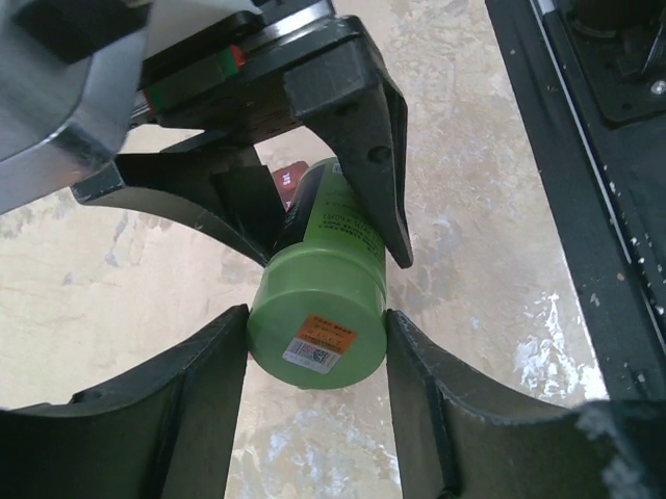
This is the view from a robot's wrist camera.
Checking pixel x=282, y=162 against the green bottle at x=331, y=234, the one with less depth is the green bottle at x=331, y=234.
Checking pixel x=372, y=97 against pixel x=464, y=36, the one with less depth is pixel x=372, y=97.
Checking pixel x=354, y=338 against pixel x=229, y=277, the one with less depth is pixel x=354, y=338.
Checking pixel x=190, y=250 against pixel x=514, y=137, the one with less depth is pixel x=514, y=137.
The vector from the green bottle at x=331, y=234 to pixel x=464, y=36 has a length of 33cm.
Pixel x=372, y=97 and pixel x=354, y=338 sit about 8cm from each other.
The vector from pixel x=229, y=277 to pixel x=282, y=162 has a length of 13cm.
